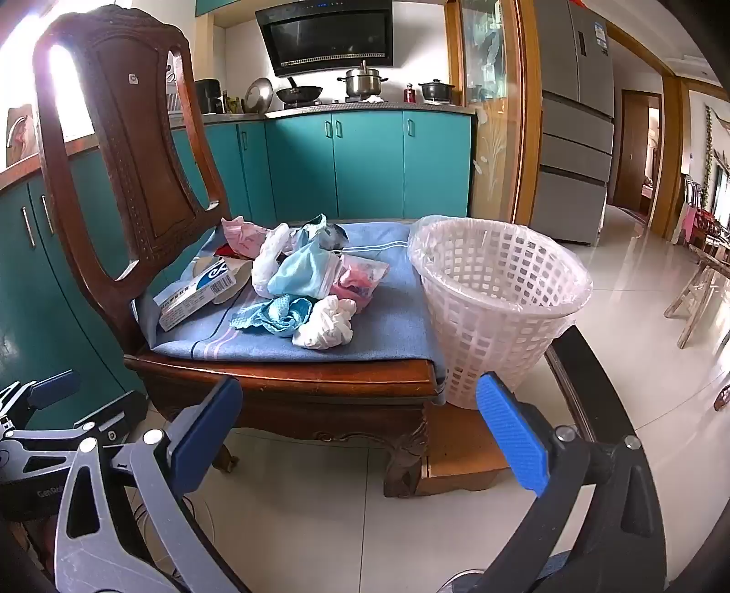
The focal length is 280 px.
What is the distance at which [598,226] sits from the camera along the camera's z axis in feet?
4.657

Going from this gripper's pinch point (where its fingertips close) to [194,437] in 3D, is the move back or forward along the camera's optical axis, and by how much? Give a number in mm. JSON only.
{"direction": "back", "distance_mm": 61}

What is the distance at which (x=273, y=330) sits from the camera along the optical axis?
29.8cm

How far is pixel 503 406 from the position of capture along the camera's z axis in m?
0.088

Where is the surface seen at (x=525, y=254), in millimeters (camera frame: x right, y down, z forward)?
(302, -76, 452)

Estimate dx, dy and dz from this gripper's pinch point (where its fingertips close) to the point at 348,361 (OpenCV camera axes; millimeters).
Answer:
(-14, 30, 153)

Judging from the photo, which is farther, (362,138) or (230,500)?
(362,138)

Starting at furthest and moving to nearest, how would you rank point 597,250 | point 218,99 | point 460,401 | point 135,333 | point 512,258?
point 597,250 > point 218,99 > point 512,258 > point 460,401 > point 135,333

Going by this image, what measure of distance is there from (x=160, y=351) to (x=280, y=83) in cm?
211.4

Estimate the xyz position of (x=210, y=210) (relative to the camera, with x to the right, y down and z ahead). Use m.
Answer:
(-0.313, -0.176, 0.503)

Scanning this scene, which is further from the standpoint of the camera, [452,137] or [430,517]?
[452,137]

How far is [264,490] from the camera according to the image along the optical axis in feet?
1.614

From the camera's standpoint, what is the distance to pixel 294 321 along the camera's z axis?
0.954ft

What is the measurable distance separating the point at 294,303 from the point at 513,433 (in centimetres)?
26.9

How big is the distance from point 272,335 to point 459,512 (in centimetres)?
52.4

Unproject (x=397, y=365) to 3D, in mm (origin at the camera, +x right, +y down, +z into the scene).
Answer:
(36, 70, 273)

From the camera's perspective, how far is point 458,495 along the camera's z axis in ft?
1.530

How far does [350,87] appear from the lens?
146.1cm

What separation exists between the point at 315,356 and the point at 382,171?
154.0 centimetres

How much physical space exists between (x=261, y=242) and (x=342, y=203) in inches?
54.48

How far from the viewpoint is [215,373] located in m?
0.275

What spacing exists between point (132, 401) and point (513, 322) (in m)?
0.344

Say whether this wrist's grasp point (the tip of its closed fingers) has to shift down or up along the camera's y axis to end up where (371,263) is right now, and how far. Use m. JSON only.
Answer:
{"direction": "up", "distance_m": 0.073}

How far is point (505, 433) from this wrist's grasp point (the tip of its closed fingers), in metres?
0.070

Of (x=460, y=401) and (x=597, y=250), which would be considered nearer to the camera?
(x=460, y=401)

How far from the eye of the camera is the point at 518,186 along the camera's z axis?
3.190 feet

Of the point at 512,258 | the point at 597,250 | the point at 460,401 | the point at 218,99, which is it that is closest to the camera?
the point at 460,401
